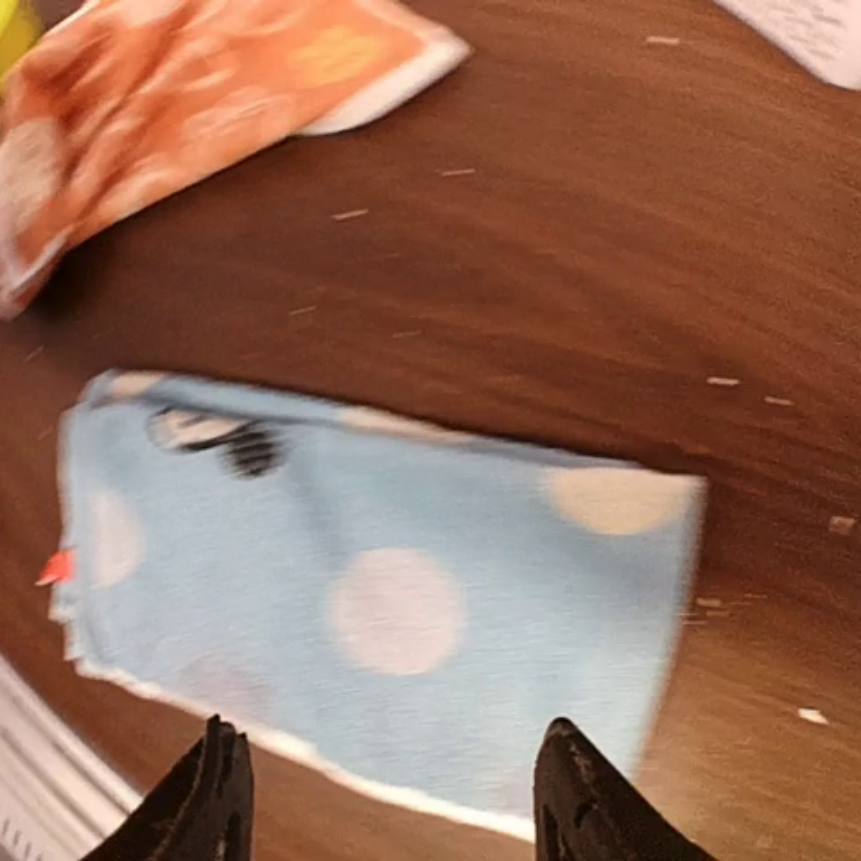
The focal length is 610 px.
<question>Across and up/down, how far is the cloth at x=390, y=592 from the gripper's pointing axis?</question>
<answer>It's 0.001 meters to the right and 0.050 meters down.</answer>
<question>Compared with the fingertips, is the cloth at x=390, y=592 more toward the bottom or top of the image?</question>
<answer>The cloth at x=390, y=592 is nearer the top of the image than the fingertips.</answer>
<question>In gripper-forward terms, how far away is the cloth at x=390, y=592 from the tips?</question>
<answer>Something like 0.106 meters.</answer>
